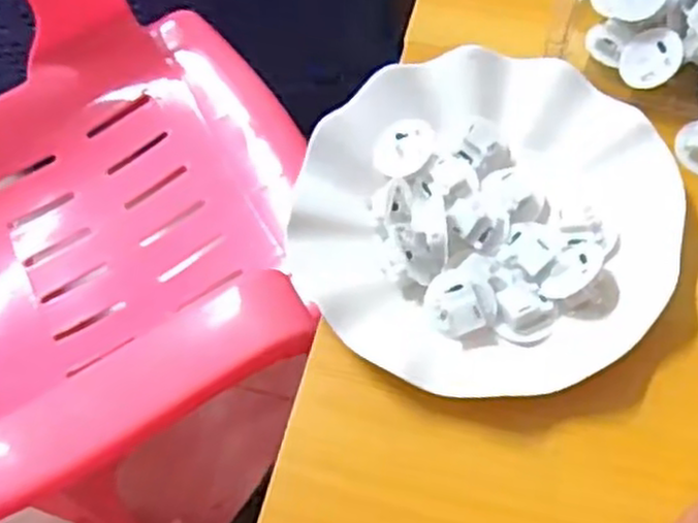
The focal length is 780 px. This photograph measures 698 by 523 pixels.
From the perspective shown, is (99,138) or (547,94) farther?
(99,138)

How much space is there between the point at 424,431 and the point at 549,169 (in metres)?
0.15

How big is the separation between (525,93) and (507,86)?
0.033 ft

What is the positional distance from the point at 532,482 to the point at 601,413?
0.144ft

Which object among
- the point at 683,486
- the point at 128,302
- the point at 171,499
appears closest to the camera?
the point at 683,486

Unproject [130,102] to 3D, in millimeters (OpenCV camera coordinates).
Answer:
(-207, -151, 736)

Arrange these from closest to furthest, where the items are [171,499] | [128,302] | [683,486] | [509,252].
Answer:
[683,486] < [509,252] < [128,302] < [171,499]

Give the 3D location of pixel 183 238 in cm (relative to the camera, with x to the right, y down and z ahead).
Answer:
(-15.2, -2.1, 71.3)

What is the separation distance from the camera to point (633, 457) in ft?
1.11

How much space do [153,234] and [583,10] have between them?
43.0 centimetres

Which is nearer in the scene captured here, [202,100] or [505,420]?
[505,420]

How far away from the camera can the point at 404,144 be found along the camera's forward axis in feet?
1.30

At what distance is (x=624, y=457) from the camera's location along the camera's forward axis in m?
0.34

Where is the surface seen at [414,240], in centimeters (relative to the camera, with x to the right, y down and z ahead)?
(3.1, -1.0, 37.2)

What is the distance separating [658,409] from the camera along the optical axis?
1.145ft

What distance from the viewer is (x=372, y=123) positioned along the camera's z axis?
1.325 ft

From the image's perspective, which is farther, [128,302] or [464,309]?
[128,302]

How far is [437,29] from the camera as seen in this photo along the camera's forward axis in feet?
1.49

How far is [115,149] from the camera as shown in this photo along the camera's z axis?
2.406 ft

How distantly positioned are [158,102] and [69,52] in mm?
94

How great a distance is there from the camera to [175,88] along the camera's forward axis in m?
0.73

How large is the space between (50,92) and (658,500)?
0.62m

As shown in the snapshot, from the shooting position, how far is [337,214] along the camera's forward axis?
38.9cm
